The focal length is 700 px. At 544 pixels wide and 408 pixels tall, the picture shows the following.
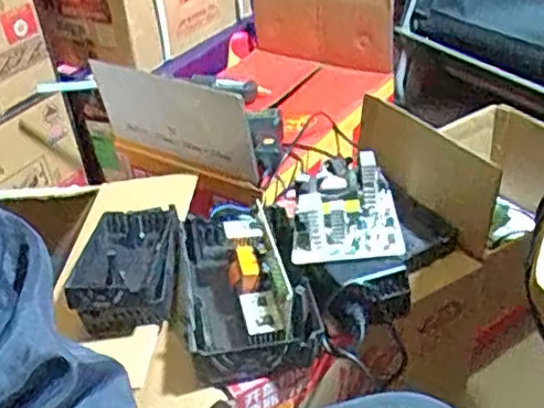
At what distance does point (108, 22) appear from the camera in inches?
40.54

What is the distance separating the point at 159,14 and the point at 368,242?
561 mm

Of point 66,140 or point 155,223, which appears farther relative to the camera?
point 66,140

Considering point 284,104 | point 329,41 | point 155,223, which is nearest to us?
point 155,223

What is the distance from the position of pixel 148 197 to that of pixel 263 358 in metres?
0.361

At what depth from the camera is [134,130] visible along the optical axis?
98.0 cm

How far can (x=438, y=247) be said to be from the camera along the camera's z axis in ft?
2.569

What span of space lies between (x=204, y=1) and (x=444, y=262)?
62.5cm

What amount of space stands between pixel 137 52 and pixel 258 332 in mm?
560

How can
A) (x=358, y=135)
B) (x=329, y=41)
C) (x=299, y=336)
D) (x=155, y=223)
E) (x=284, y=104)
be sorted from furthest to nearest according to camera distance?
(x=284, y=104)
(x=329, y=41)
(x=358, y=135)
(x=155, y=223)
(x=299, y=336)

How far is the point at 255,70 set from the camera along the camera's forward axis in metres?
1.230

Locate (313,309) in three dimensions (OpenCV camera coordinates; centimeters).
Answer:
(3.8, 9.7, 64.1)

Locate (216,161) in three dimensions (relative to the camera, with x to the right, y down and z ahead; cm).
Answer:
(-7.2, -5.6, 90.9)

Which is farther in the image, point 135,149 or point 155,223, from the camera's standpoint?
point 135,149

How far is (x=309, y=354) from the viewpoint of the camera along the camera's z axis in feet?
2.118

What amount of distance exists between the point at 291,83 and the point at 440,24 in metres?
0.289

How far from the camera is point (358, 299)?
0.655m

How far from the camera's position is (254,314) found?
0.667 meters

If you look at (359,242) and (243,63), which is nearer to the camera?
(359,242)

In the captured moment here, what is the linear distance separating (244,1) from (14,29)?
1.233 feet

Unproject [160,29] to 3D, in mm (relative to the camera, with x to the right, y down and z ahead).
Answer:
(-173, -271, 1076)

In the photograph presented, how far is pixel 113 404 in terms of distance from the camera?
31.2 cm

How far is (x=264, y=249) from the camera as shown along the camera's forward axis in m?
0.699
